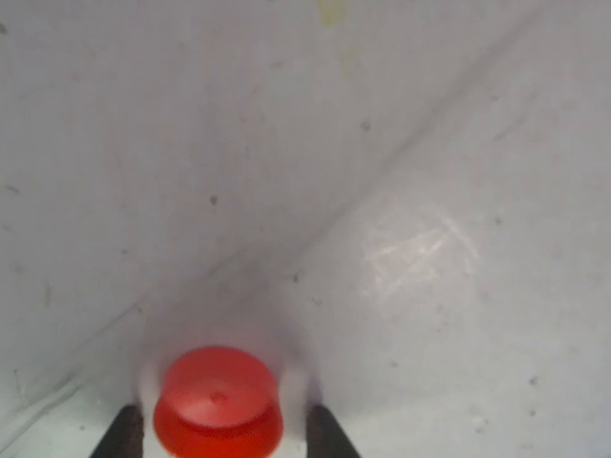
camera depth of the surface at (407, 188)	8 cm.
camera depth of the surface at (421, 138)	7 cm.
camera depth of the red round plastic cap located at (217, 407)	9 cm.
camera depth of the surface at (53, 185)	7 cm.
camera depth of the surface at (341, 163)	7 cm.
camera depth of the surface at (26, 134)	6 cm.
